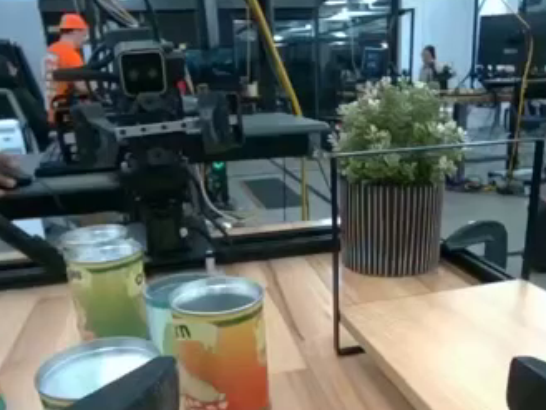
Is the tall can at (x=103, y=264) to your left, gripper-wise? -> yes
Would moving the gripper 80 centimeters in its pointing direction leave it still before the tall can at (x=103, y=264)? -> no
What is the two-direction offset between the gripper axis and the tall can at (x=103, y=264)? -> left: 18.3 centimeters; down: 9.2 centimeters
